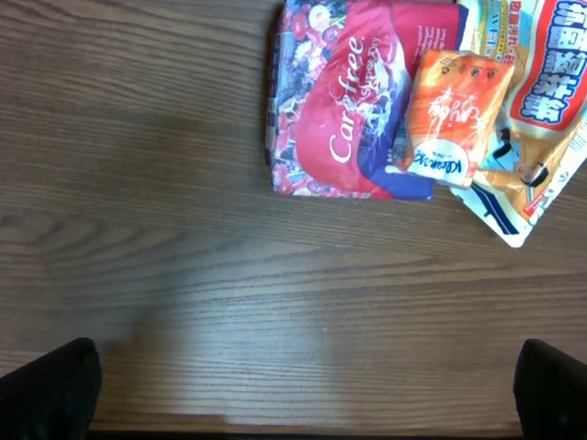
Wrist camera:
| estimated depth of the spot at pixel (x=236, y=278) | 0.34 metres |
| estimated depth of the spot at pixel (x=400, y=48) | 0.24 metres |
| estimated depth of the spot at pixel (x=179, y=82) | 0.29 metres |
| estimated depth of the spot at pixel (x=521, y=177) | 0.26 metres |
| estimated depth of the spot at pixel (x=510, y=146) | 0.28 metres |
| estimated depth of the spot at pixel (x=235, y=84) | 0.30 metres |
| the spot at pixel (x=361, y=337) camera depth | 0.37 metres |
